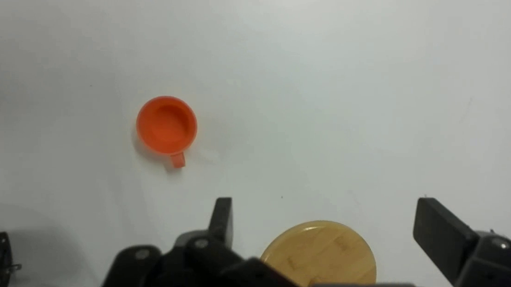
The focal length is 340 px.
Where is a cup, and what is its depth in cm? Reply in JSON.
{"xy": [166, 126], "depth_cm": 36.5}
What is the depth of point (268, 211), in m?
0.418
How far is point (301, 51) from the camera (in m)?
0.381
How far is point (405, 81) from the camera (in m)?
0.410
